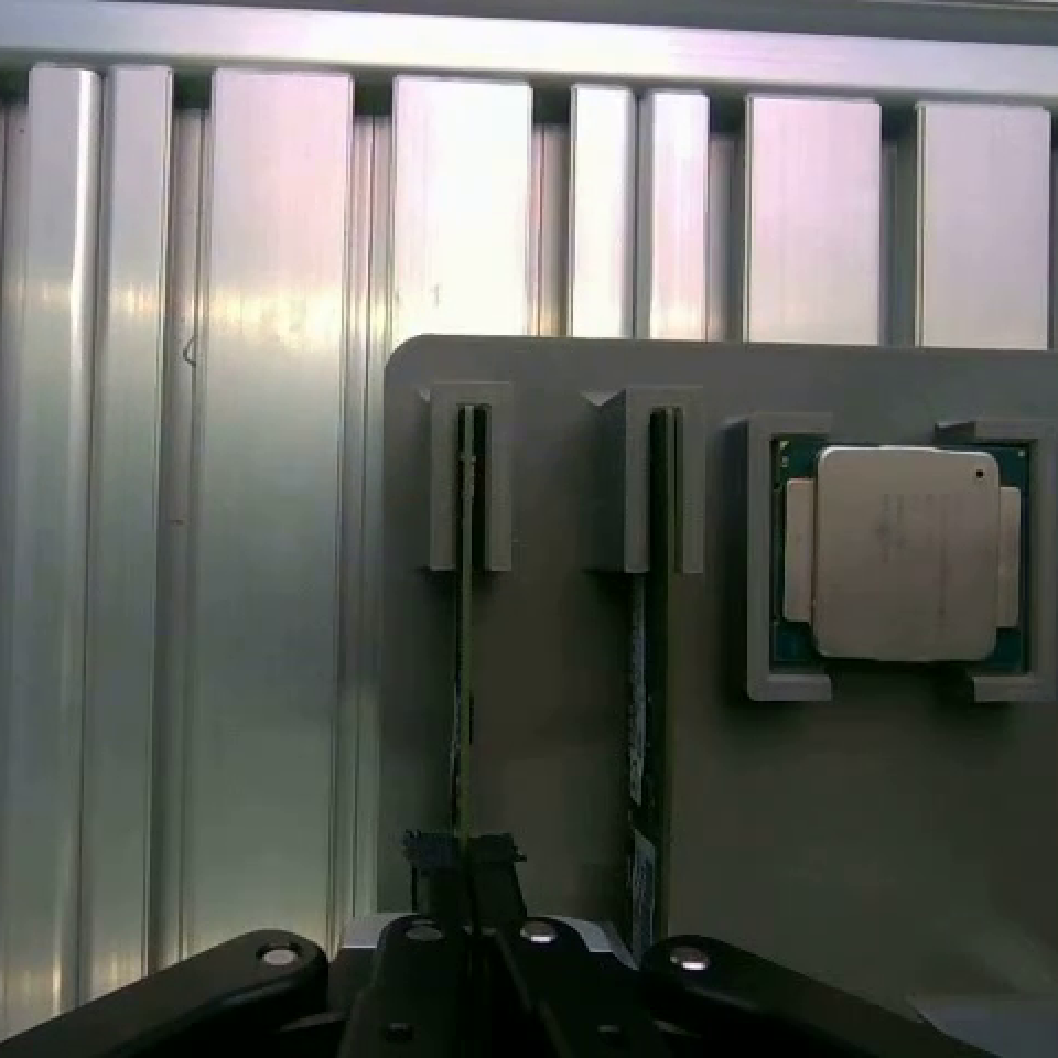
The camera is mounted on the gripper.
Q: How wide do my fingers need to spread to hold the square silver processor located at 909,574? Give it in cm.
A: around 3.8 centimeters
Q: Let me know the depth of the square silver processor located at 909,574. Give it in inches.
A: around 6.8 inches
